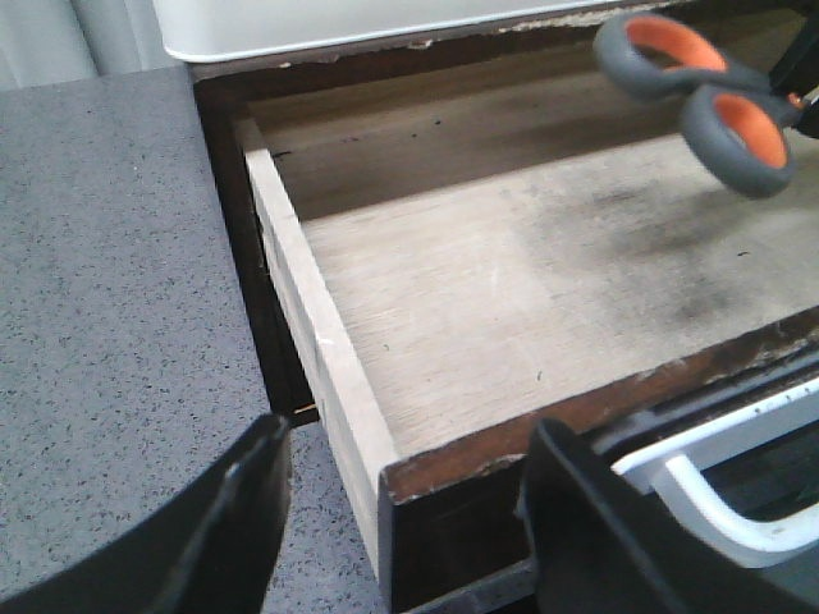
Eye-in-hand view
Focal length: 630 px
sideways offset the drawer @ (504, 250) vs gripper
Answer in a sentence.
Compared with the fingertips, the drawer sits off to the side by 5 cm right.

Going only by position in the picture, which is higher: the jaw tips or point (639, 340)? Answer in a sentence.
In the picture, point (639, 340) appears higher than the jaw tips.

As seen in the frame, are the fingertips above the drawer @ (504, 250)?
No.

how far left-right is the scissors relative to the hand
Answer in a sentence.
The left/right gap between the gripper fingers and the scissors measures 12 cm right.

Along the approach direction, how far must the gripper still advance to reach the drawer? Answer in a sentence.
Along where the gripper points, the separation between its tips and the drawer is 19 cm.

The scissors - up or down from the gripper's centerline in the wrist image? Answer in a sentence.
To be aimed dead at the scissors, I should move in my camera view up.

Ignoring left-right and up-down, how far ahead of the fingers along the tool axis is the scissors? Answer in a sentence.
Measured along the approach axis, the fingertips are short of the scissors by 13 cm.

